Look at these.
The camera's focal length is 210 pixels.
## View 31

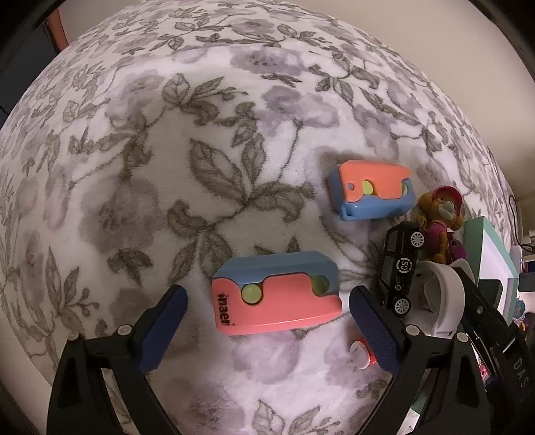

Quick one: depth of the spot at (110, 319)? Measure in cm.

9.9 cm

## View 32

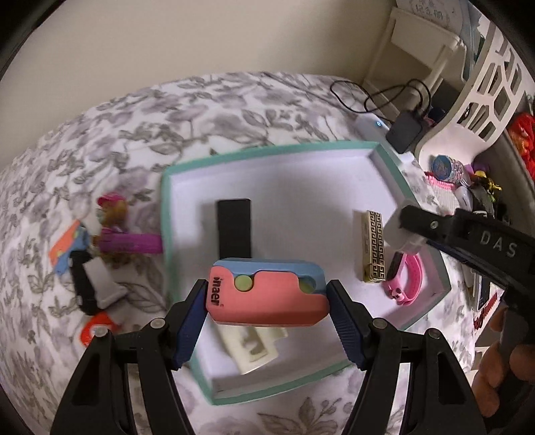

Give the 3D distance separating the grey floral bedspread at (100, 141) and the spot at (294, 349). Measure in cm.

41.6 cm

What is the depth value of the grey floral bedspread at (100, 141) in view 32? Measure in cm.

24.2 cm

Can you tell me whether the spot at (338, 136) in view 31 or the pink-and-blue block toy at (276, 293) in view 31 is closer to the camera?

the pink-and-blue block toy at (276, 293) in view 31

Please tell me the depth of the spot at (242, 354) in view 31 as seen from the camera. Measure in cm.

10.9 cm

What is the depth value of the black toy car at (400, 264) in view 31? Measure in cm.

10.9 cm

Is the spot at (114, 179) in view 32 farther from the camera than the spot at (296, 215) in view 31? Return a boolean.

true

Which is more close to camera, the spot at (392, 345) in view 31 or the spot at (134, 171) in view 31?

the spot at (392, 345) in view 31

